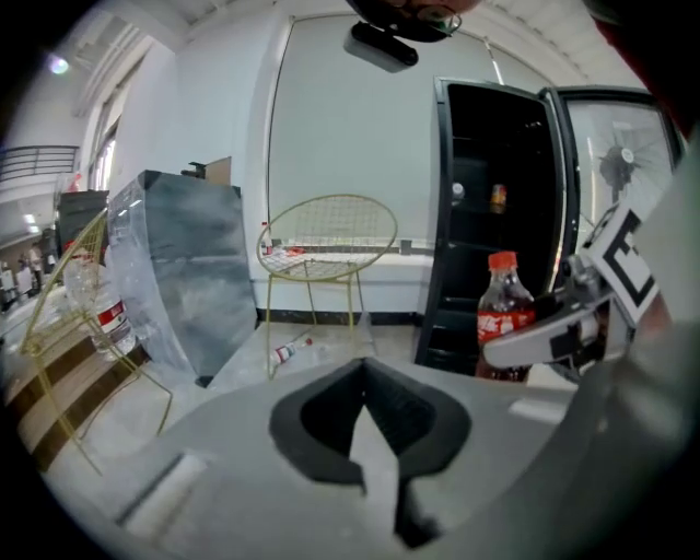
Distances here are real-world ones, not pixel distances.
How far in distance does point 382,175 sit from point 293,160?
58.4 centimetres

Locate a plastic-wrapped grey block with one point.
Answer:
[181,268]

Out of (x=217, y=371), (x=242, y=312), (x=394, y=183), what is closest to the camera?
(x=217, y=371)

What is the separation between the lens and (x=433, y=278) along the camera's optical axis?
44.0 centimetres

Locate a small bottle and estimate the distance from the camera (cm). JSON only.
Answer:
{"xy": [292, 350], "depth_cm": 67.2}

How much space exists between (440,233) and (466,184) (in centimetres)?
39.9

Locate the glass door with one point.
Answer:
(613,165)

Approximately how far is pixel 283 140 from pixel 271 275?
39.12 inches

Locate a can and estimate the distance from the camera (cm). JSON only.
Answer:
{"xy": [499, 198], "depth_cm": 49.4}

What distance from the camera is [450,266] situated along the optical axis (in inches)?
25.80

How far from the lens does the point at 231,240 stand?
2.249ft

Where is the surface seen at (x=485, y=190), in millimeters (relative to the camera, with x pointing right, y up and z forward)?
(568, 374, 554)

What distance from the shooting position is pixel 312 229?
103.8 cm

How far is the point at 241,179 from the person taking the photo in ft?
2.362

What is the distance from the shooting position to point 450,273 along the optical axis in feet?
2.181

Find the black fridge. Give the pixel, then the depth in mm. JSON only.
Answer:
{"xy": [490, 218], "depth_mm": 551}

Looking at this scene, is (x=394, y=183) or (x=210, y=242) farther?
(x=394, y=183)

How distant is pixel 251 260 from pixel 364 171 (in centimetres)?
87.0

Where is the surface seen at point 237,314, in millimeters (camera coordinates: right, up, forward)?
(-602, -196, 736)

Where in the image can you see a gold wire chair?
(327, 235)

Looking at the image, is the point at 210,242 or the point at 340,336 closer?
the point at 210,242

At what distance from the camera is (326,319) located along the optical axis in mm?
951

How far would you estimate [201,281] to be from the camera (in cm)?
51.1
